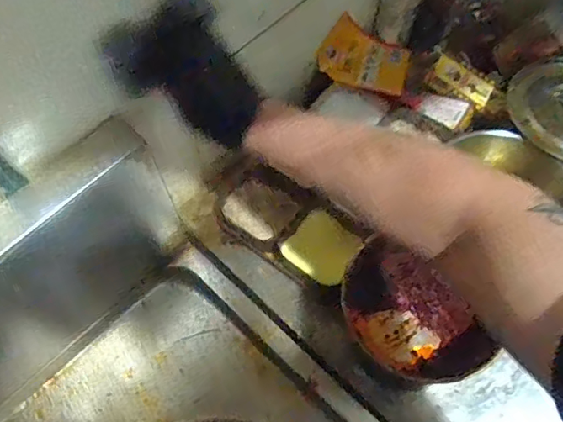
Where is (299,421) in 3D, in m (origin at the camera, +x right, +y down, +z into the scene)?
(0.023, 0.277, 0.677)

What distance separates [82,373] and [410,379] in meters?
0.443

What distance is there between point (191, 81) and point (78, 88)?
11.6cm

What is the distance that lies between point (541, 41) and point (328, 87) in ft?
1.048

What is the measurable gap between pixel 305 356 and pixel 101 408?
28.5 cm

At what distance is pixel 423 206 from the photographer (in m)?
0.396

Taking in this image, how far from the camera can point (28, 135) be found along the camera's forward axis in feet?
1.706

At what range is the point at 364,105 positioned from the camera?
82.8cm

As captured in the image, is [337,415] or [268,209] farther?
[268,209]

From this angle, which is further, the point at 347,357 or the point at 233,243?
the point at 233,243

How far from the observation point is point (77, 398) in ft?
2.263

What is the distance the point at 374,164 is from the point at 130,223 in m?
0.467

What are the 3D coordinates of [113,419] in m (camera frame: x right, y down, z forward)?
(-0.225, 0.280, 0.681)

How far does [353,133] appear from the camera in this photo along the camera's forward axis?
44.2cm

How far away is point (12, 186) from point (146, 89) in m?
0.169

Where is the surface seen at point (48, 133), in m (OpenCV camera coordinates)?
(-0.240, -0.080, 0.530)

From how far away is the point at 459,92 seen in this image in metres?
0.811

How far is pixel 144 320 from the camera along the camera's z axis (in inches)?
29.37

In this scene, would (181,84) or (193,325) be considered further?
(193,325)

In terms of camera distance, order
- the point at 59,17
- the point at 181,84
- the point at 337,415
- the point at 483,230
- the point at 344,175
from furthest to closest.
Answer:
the point at 337,415 > the point at 181,84 > the point at 59,17 > the point at 344,175 > the point at 483,230

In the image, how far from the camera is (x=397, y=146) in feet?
1.366

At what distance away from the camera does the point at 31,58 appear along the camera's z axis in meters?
0.504

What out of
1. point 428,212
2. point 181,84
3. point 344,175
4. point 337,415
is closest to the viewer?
point 428,212
